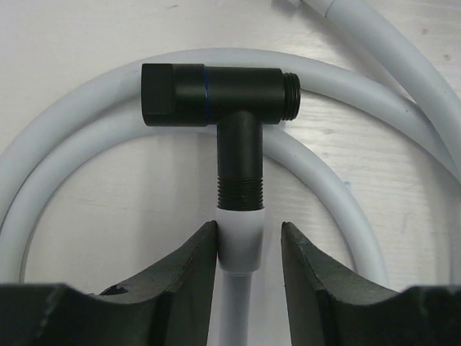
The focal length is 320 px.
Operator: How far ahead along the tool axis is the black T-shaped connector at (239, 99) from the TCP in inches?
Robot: 1.1 inches
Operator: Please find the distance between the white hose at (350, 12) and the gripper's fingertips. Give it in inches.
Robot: 4.2 inches
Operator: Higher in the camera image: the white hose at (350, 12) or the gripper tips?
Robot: the white hose at (350, 12)
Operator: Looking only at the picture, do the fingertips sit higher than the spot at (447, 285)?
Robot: yes
